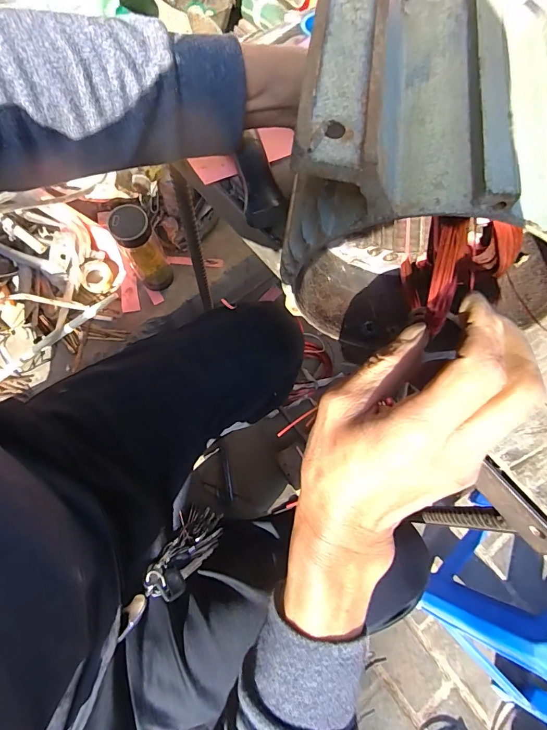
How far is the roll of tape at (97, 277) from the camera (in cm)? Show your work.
Endpoints: (97, 259), (97, 295)
Actual span ≈ 6.9 cm
Span in the image = 295 - 259 = 36 px
Focal length ≈ 390 px
Depth = focal length × actual span / span in the image = 390 × 6.9 / 36 = 74.8 cm
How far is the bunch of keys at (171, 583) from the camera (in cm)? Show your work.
Endpoints: (200, 509), (119, 643)
Actual span ≈ 18.2 cm
Span in the image = √((200 - 119)² + (643 - 509)²) = 157 px
Depth = focal length × actual span / span in the image = 390 × 18.2 / 157 = 45.2 cm
